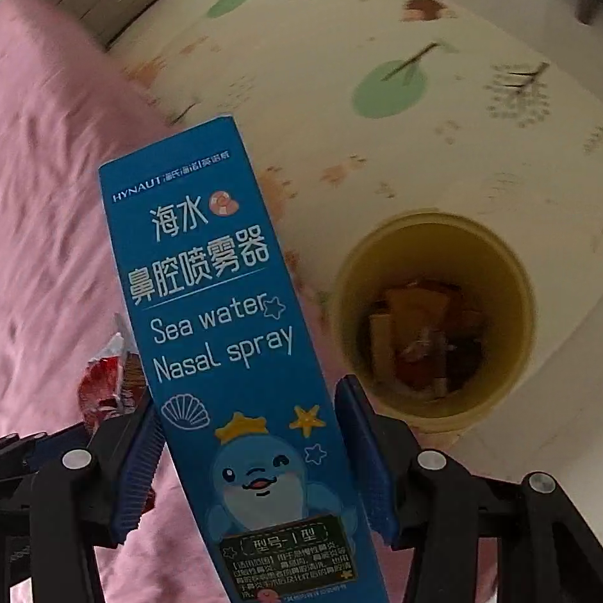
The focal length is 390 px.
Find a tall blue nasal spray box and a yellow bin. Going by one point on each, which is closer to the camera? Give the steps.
Tall blue nasal spray box: pixel (216, 304), depth ~ 10.3 cm
Yellow bin: pixel (434, 311), depth ~ 67.1 cm
Compare the depths: 10.3 < 67.1
Closer to the camera: tall blue nasal spray box
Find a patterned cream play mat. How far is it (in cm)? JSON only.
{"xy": [383, 112], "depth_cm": 83.5}
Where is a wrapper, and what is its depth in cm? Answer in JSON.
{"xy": [107, 375], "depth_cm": 17.9}
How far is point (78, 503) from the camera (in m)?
0.062
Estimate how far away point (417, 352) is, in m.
0.671
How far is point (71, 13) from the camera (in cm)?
119.9
